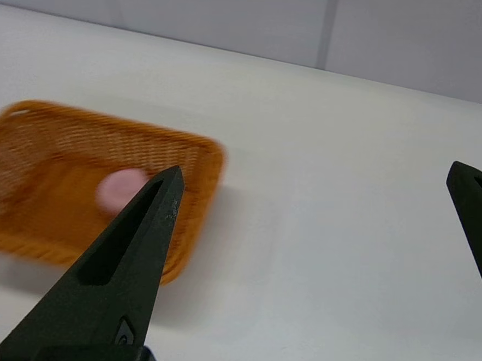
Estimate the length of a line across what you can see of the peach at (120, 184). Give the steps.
True size: about 6.2 cm
Endpoints: (100, 207), (136, 168)
Apparent size = sqrt((136 - 100)^2 + (207 - 168)^2) = 53 px
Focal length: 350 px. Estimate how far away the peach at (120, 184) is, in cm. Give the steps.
Depth = focal length * true size / apparent size = 350 * 6.2 / 53 = 40.9 cm
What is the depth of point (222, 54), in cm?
64.0
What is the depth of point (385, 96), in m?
0.61
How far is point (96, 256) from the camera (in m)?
0.09
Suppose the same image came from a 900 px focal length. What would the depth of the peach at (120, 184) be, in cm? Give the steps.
Depth = focal length * true size / apparent size = 900 * 6.2 / 53 = 105.3 cm
